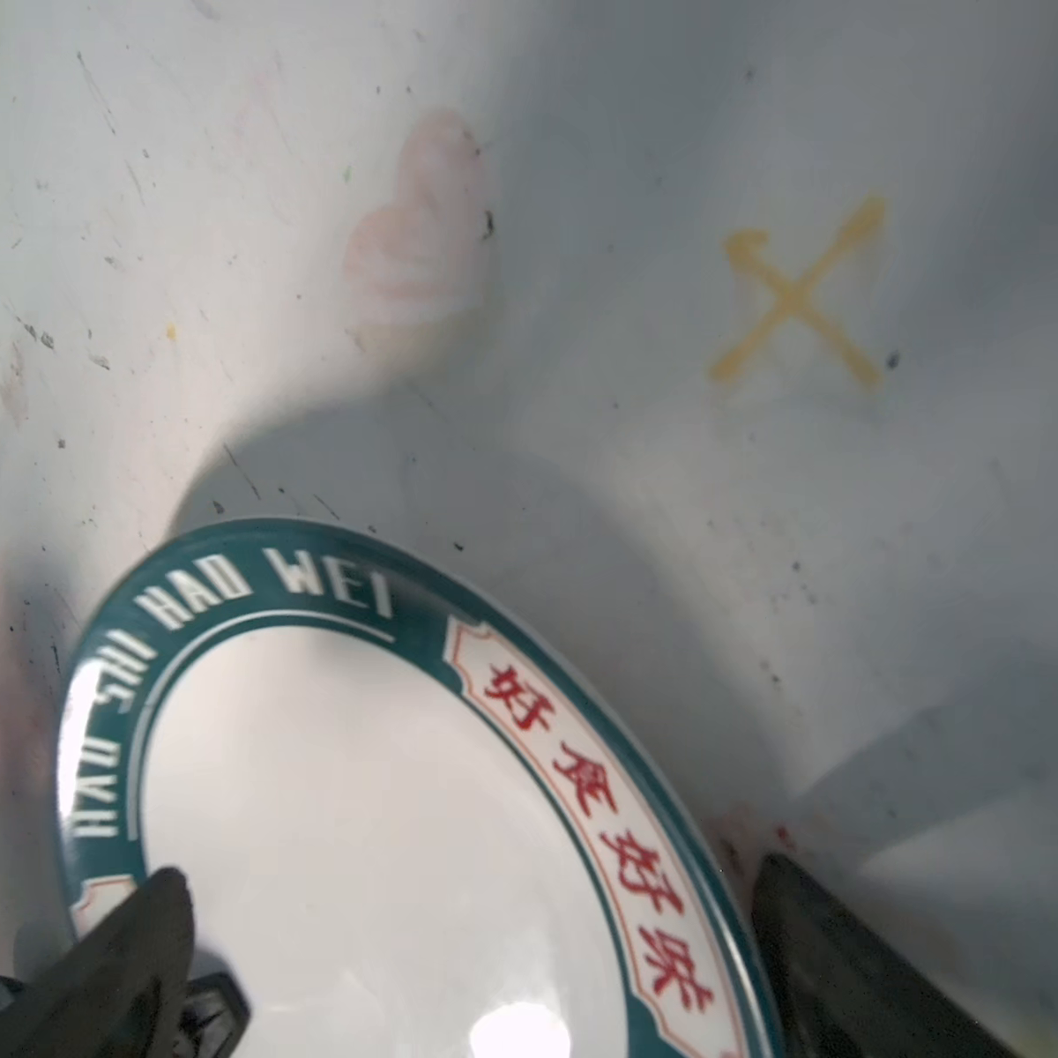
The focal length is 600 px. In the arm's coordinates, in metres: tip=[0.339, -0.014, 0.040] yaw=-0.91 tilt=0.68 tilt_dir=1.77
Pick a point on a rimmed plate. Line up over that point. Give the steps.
Rimmed plate: at (432, 843)
Spot straight below the gripper: (526, 818)
Offset right in the image ≈ -0.022 m
Offset up in the image ≈ -0.014 m
Image right, in the arm's axes = (cos(yaw), sin(yaw)) = (cos(-0.91), sin(-0.91)) = (0.614, -0.790)
Image up, in the arm's axes = (-sin(yaw), cos(yaw)) = (0.790, 0.614)
Move = offset right · image right + offset up · image up = -0.022 · (0.614, -0.790) + (-0.014) · (0.790, 0.614) = (-0.025, 0.009) m
New position = tip + move = (0.339, -0.014) + (-0.025, 0.009) = (0.314, -0.005) m
Length of the move = √((-0.025)² + 0.009²) = 0.027 m
Lined up already (within 0.02 m)? 0.027 ≥ 0.02, so no
